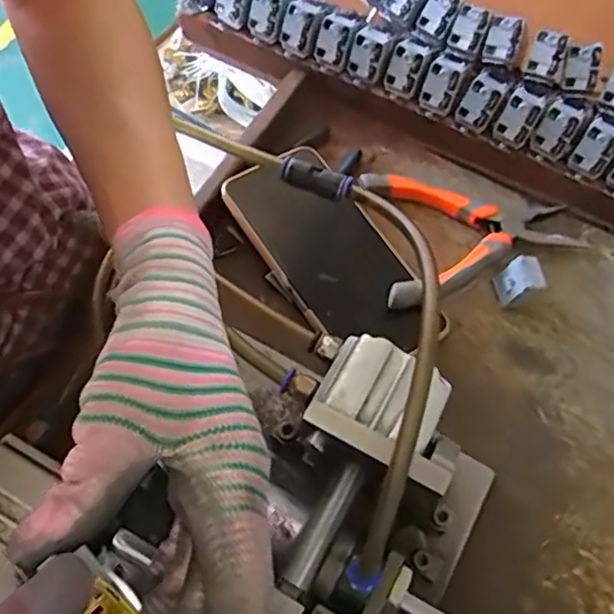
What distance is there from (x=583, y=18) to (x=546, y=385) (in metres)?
0.373

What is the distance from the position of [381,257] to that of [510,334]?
97mm

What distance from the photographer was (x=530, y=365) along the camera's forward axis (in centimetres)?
40.6

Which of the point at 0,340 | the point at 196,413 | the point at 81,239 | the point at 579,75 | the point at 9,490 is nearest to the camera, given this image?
the point at 196,413

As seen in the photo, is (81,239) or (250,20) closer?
(81,239)

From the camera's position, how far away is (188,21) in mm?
498

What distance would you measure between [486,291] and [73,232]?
0.875ft

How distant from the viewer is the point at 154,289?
25.1 centimetres

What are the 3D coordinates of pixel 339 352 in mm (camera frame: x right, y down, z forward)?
(17, 24, 330)

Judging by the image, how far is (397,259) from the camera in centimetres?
42.3

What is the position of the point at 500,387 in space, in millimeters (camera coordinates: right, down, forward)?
(121, 51, 401)

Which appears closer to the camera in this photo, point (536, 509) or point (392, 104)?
point (536, 509)

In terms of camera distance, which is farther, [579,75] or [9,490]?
[579,75]

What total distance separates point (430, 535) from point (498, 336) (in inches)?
5.48

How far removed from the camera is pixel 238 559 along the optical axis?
8.13 inches

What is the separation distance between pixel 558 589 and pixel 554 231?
22.9 cm

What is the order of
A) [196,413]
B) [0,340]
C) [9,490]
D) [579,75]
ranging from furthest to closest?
[579,75] → [0,340] → [9,490] → [196,413]

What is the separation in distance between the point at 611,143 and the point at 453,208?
0.106 m

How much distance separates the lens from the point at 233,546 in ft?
0.683

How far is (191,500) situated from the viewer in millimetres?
220

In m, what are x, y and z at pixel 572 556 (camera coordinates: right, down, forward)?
(0.148, 0.140, 0.357)

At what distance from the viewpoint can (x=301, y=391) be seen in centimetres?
32.1

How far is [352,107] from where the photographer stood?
47.5 cm
